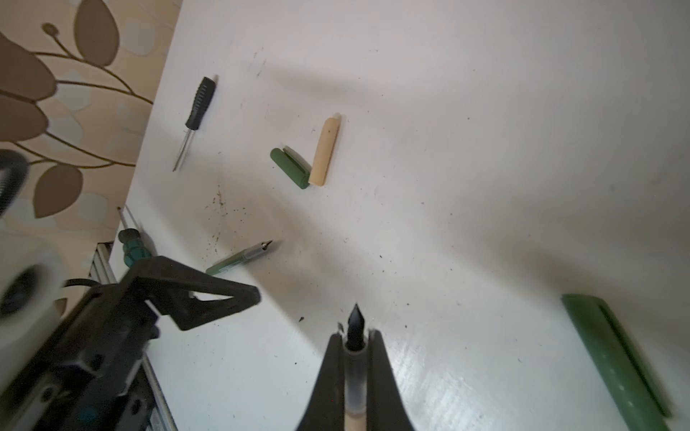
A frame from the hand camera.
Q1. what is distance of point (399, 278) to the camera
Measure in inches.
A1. 7.0 in

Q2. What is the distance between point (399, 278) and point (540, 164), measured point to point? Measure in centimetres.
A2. 11.0 cm

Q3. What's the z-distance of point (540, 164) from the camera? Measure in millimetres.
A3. 141 mm

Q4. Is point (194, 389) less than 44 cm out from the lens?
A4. yes

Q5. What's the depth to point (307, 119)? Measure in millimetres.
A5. 245 mm

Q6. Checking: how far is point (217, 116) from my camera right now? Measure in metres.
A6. 0.339 m

